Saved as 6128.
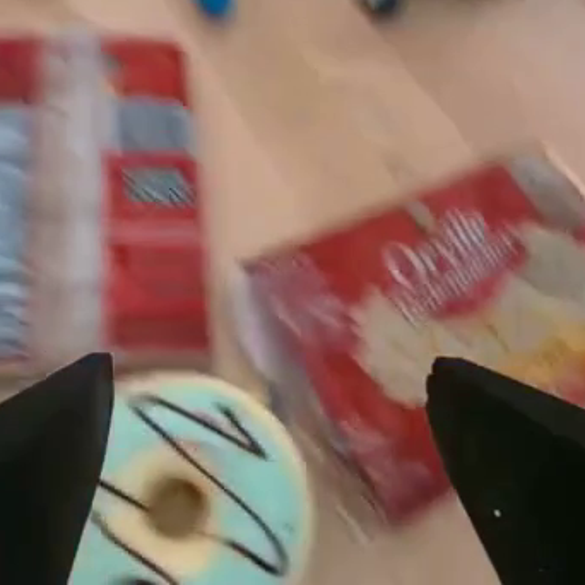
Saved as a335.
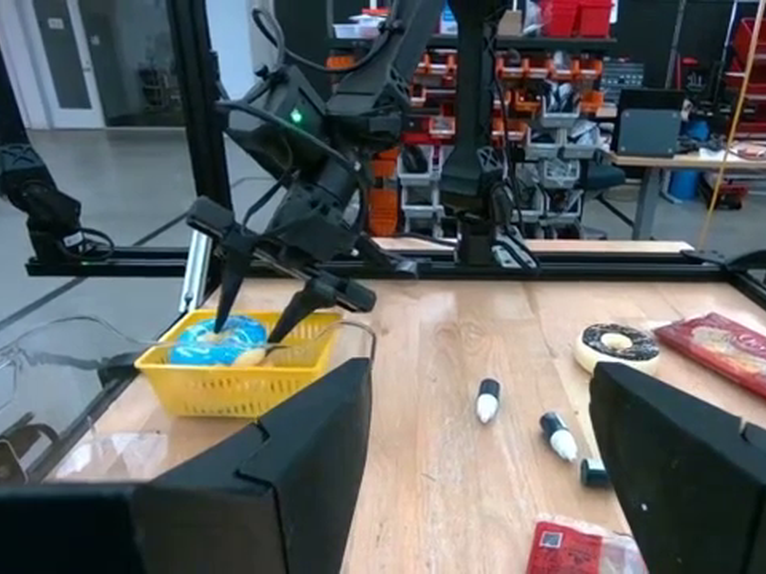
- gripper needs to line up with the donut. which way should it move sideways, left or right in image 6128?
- Left.
